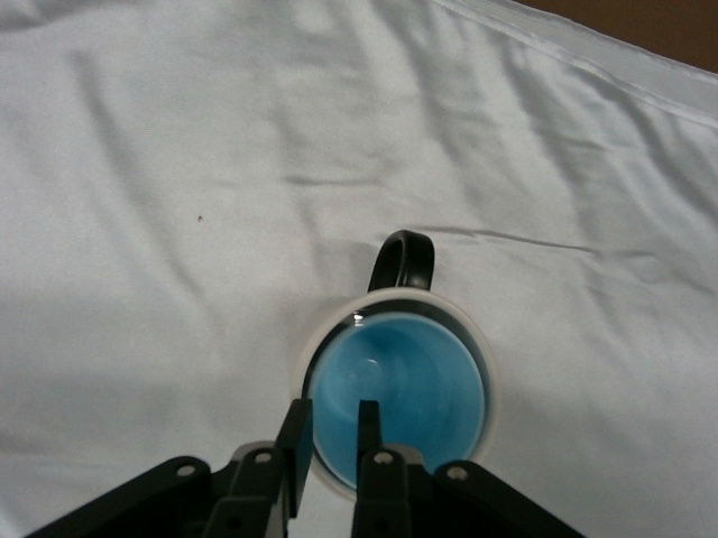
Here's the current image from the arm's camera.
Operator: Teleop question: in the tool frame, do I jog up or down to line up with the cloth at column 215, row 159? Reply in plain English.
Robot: It's up in the gripper's frame.
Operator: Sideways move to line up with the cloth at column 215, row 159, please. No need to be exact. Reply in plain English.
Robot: Roughly 8 centimeters left for the cloth at column 215, row 159.
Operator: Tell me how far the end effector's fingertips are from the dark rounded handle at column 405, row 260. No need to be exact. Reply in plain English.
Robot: My estimate: 9 centimeters.
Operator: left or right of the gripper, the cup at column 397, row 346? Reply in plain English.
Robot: Hmm, right.
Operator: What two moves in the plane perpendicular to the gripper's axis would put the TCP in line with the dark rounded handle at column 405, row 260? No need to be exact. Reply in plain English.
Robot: It's 3 centimeters right and 6 centimeters up.
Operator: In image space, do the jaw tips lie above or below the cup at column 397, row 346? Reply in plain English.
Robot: The jaw tips appear below the cup at column 397, row 346 in the image.
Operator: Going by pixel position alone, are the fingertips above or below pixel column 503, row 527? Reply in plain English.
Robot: In the photo, the fingertips are above pixel column 503, row 527.
